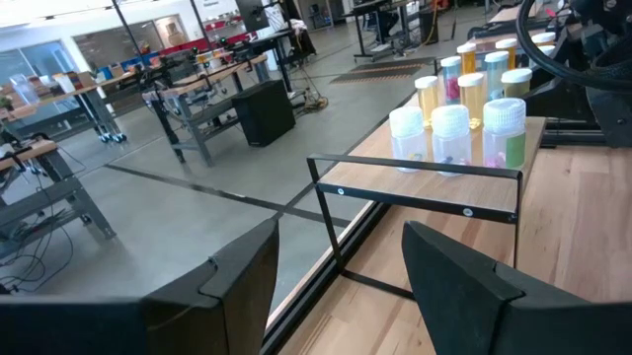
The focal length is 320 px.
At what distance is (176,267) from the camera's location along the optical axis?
1.893 metres

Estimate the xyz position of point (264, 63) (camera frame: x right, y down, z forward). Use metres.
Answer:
(-0.644, -1.395, 3.816)

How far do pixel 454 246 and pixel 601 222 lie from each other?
0.435m

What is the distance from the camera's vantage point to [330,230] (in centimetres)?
38.8

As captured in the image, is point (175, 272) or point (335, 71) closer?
point (175, 272)

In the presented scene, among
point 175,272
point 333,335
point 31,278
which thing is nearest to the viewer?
point 333,335

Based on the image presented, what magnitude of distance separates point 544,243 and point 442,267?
392 mm

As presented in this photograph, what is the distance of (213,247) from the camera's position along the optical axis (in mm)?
1980

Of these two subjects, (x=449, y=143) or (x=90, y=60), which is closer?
(x=449, y=143)

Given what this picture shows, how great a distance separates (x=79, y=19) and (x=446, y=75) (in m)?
5.267

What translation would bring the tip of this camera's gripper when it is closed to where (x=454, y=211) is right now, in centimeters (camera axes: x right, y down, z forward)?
(10.4, 0.7, 15.7)

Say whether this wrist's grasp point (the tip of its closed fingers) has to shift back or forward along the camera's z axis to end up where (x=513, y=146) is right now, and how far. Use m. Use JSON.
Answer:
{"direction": "forward", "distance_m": 0.151}

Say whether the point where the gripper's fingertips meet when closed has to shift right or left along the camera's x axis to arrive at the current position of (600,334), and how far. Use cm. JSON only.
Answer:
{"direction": "right", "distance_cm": 2.7}

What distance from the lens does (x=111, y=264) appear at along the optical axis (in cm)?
208.3

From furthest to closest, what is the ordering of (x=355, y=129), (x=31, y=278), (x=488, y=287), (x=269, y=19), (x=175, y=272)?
(x=269, y=19), (x=355, y=129), (x=31, y=278), (x=175, y=272), (x=488, y=287)

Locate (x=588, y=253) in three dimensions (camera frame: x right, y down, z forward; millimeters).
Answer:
(302, 83, 354)

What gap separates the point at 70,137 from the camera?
4.510 meters

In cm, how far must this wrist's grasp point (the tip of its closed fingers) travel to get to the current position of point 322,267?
32.2

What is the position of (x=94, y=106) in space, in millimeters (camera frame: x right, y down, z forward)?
(-2744, -899, 3885)

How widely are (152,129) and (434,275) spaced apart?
4.976 metres

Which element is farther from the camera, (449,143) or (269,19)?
(269,19)

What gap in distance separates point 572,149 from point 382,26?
497.2 cm

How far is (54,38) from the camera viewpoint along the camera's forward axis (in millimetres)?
4047

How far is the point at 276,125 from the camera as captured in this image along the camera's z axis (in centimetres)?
332.5

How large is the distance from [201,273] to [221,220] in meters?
2.280

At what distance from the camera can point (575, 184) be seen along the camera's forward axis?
0.457 metres

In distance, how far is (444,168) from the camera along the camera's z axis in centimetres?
27.4
